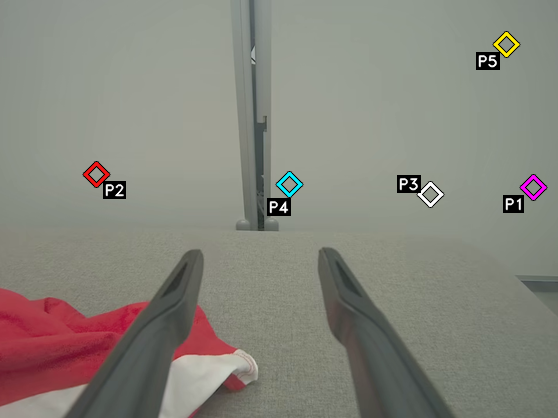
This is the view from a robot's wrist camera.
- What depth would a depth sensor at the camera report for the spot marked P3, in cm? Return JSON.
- {"estimate_cm": 74.3}
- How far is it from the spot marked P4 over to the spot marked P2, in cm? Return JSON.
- {"estimate_cm": 49.8}
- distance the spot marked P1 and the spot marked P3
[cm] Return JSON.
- {"estimate_cm": 24.1}
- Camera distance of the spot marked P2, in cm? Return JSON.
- {"estimate_cm": 71.2}
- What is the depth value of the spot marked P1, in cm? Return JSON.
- {"estimate_cm": 72.7}
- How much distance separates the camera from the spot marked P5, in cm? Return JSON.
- {"estimate_cm": 60.0}
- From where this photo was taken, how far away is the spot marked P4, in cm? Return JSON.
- {"estimate_cm": 74.6}
